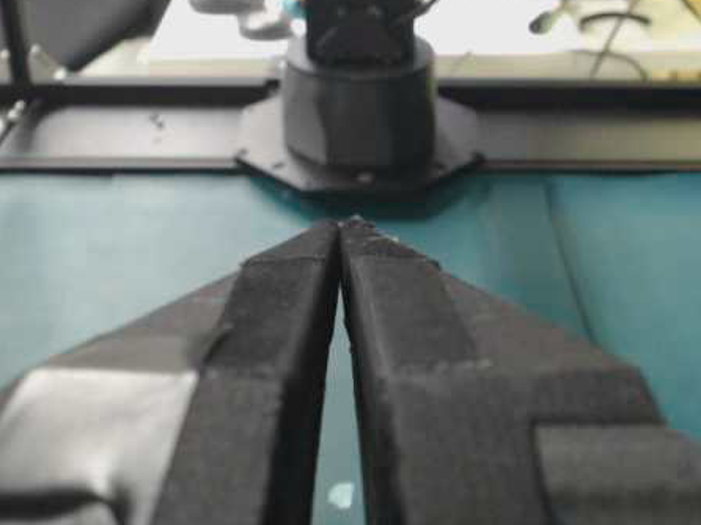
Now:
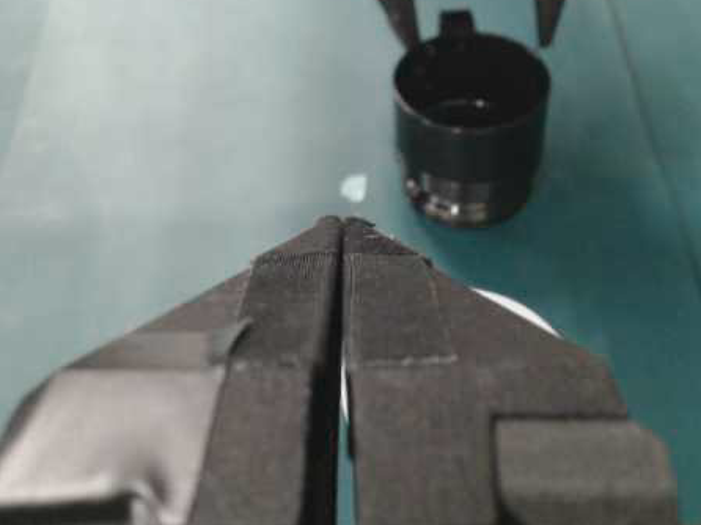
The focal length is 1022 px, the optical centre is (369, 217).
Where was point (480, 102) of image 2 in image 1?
hidden
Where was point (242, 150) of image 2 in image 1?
hidden
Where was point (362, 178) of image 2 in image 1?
[351, 483]
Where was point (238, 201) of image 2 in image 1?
hidden
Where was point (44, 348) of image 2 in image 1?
out of view
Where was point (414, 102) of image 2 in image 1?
hidden
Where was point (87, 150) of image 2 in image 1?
hidden
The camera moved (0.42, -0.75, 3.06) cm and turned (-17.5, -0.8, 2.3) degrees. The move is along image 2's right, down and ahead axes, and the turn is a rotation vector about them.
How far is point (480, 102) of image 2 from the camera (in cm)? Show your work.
In image 1: hidden, so can't triangulate
Estimated depth ≈ 49.6 cm
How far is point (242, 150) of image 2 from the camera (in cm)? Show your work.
In image 1: hidden, so can't triangulate
Estimated depth ≈ 53.1 cm
